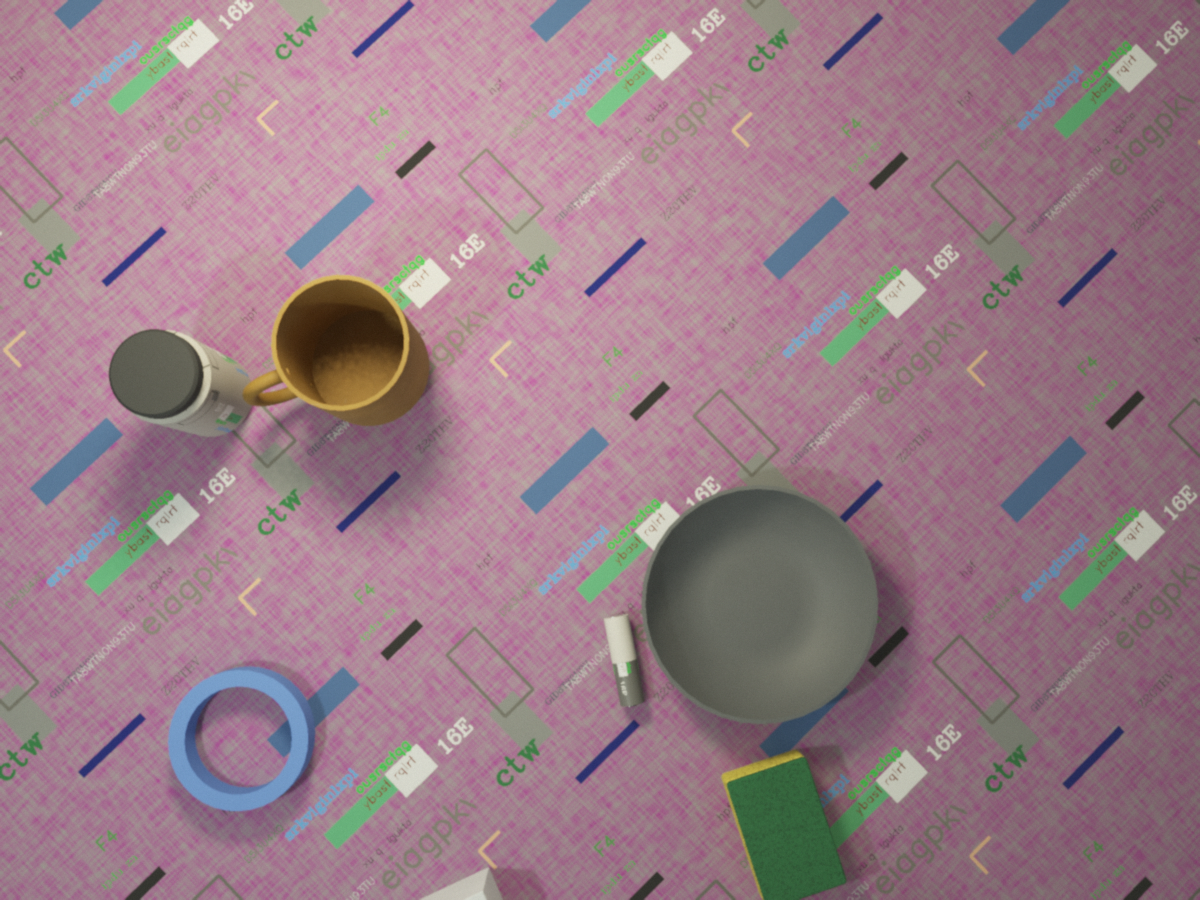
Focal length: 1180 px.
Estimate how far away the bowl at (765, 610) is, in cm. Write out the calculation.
Real size ≈ 16.9 cm
Edge pixels: (675, 520), (843, 687)
Size in pixels = √((843 - 675)² + (687 - 520)²) = 237 px
Depth = focal length · real size / size in pixels = 1180 · 16.9 / 237 = 84.1 cm
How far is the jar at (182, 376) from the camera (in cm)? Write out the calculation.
Real size ≈ 6.1 cm
Edge pixels: (169, 427), (192, 339)
Size in pixels = √((192 - 169)² + (427 - 339)²) = 91 px
Depth = focal length · real size / size in pixels = 1180 · 6.1 / 91 = 79.1 cm
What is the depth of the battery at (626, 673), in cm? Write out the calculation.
Real size ≈ 6.6 cm
Edge pixels: (615, 615), (633, 705)
Size in pixels = √((633 - 615)² + (705 - 615)²) = 92 px
Depth = focal length · real size / size in pixels = 1180 · 6.6 / 92 = 84.7 cm
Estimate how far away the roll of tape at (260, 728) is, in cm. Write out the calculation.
Real size ≈ 10.4 cm
Edge pixels: (175, 772), (308, 705)
Size in pixels = √((308 - 175)² + (772 - 705)²) = 149 px
Depth = focal length · real size / size in pixels = 1180 · 10.4 / 149 = 82.4 cm
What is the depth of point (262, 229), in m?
0.89
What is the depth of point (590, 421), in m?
0.89
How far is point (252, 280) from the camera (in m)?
0.89
